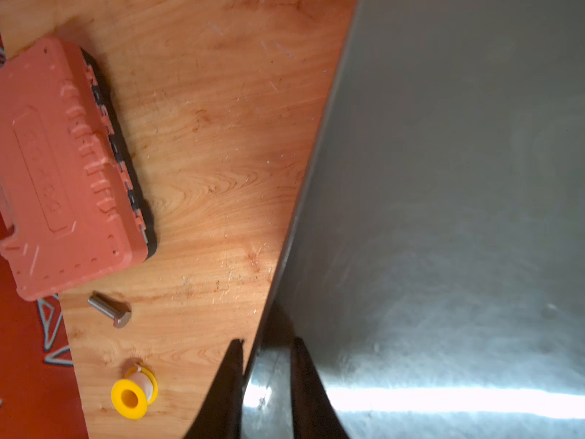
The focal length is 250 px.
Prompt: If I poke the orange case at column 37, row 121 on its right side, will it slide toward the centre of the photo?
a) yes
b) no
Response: b

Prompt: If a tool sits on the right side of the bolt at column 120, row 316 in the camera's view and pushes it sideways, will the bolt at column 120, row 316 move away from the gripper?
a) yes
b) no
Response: a

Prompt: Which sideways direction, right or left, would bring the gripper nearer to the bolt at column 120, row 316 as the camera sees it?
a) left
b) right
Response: a

